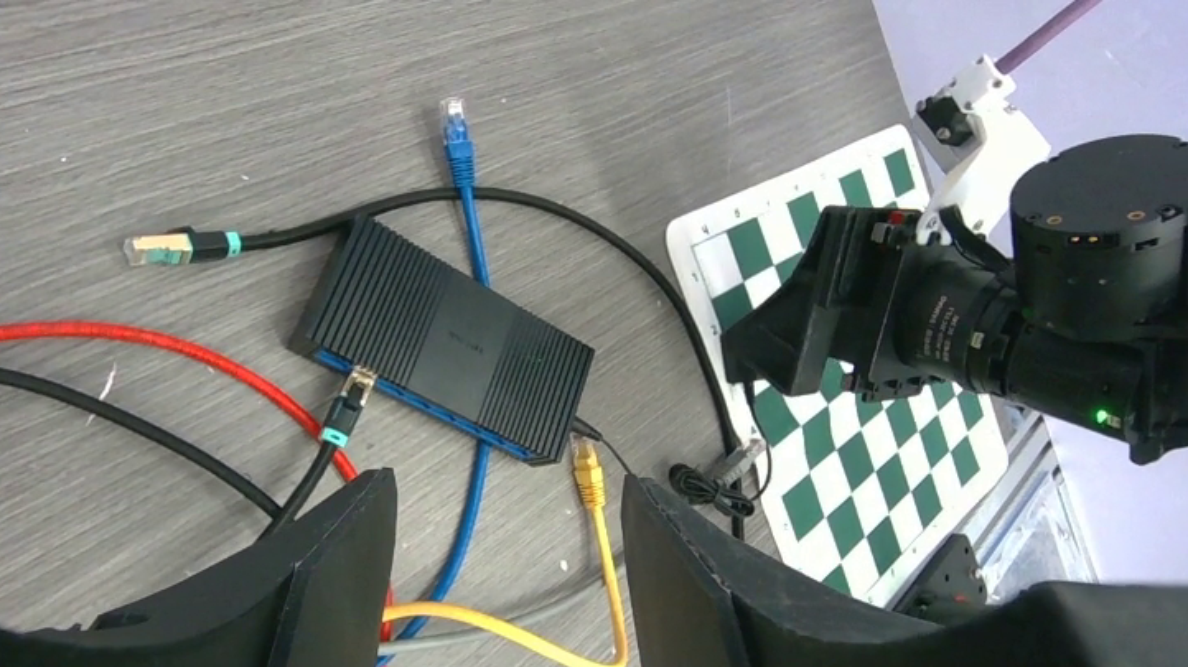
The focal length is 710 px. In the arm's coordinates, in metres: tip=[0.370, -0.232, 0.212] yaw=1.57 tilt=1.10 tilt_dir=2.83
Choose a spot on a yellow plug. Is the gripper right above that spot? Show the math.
Yellow plug: pixel (589, 476)
Going straight down, the gripper lands at: (276, 491)
Gap right in the image: about 0.166 m
Gap up in the image: about 0.009 m
Image right, in the arm's axes = (cos(yaw), sin(yaw)) = (cos(1.57), sin(1.57)) = (0.001, 1.000)
Image up, in the arm's axes = (-sin(yaw), cos(yaw)) = (-1.000, 0.001)
Move = gap right * image right + gap up * image up = 0.166 * (0.001, 1.000) + 0.009 * (-1.000, 0.001) = (-0.009, 0.166) m
Goal = tip + move = (0.370, -0.232) + (-0.009, 0.166) = (0.361, -0.066) m
Distance to move = sqrt((-0.009)^2 + 0.166^2) = 0.166 m
Lined up (within 0.02 m)? 0.166 >= 0.02, so no
